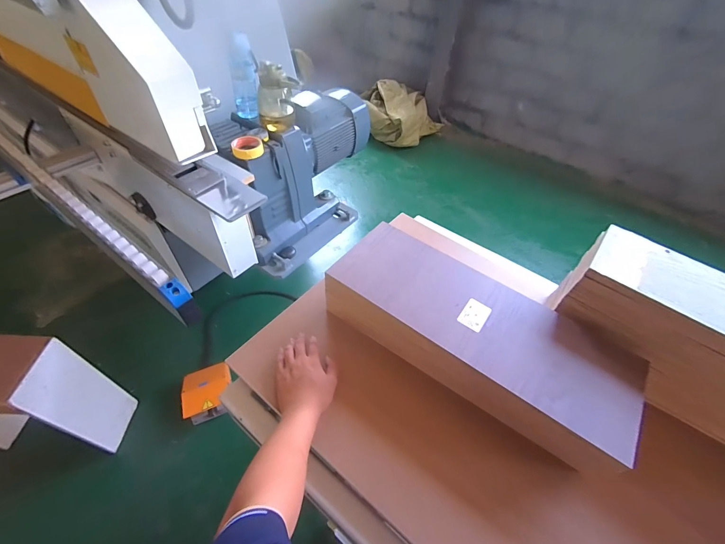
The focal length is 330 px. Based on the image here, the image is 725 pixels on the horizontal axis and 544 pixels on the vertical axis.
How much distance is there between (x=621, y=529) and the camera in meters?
0.503

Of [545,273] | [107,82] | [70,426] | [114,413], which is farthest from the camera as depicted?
[545,273]

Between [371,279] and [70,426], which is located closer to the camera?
[371,279]

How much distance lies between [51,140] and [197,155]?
133.4 centimetres

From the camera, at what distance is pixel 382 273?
2.090ft

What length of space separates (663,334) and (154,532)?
5.572ft

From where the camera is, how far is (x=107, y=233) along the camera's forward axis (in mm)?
778

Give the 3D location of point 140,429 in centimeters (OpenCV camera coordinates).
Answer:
(-89.6, 63.6, 134.3)

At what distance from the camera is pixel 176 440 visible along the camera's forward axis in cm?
135.0

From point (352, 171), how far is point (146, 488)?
2253 mm

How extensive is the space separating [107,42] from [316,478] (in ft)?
3.228

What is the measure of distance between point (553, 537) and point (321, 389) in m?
0.412

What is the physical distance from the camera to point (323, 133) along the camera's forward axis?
1.282m

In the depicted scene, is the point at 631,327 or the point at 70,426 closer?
the point at 631,327

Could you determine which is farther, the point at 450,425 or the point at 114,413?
the point at 114,413

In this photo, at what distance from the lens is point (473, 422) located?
57.7cm

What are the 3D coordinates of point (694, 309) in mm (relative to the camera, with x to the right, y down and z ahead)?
(500, 57, 500)

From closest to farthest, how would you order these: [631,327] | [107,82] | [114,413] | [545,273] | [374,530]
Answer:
[374,530] → [631,327] → [107,82] → [114,413] → [545,273]

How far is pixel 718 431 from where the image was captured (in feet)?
1.871

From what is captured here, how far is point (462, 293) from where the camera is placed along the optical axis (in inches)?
24.32

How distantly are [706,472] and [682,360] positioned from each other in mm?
187

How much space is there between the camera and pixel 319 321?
70.9 centimetres

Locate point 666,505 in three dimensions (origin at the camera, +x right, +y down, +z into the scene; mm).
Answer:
(472, 363, 516)
